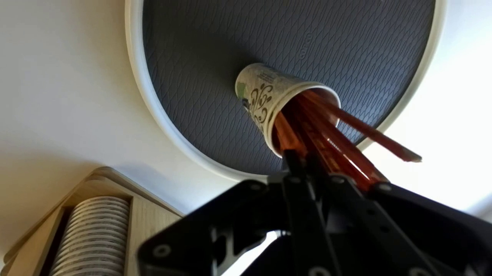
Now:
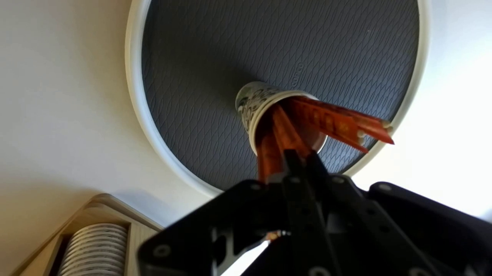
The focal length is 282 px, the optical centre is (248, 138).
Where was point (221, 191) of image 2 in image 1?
[224, 166]
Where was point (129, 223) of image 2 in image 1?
[131, 196]
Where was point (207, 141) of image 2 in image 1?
[210, 114]
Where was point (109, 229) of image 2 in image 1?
[111, 202]
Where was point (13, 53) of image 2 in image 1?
[7, 15]
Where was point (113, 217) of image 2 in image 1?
[115, 190]
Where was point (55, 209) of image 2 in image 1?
[56, 181]
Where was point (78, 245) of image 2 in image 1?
[80, 216]
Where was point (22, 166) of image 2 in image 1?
[21, 136]
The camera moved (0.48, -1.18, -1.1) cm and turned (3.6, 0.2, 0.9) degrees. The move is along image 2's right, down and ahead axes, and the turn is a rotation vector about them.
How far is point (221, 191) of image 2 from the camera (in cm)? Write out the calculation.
Same point in image 1: (224, 166)
Lens distortion: small
Corrected for the turn = (224, 166) rotated by (-3.6, -0.2, -0.9) degrees = (223, 184)
Disparity in y = 184 − 191 = -7 px, too small to triangulate
Depth ≈ 43.8 cm
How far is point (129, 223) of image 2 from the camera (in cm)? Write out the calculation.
Same point in image 1: (131, 196)
Lens distortion: small
Corrected for the turn = (131, 196) rotated by (-3.6, -0.2, -0.9) degrees = (129, 217)
Disparity in y = 217 − 223 = -6 px, too small to triangulate
Depth ≈ 40.7 cm
